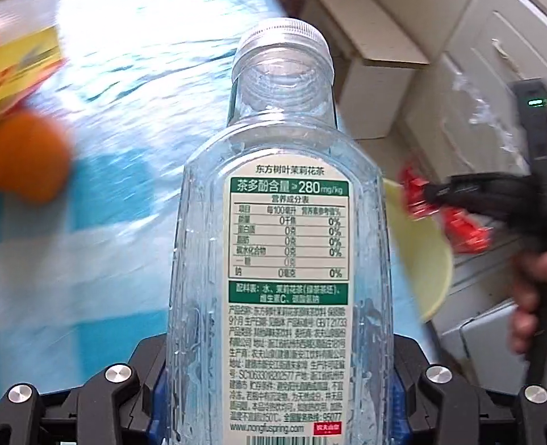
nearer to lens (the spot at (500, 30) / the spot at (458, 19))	spot at (500, 30)
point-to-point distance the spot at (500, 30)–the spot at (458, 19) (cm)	11.3
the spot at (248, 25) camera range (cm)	30.8
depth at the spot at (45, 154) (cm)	18.1
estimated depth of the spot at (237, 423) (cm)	6.9
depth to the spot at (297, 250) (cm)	8.0
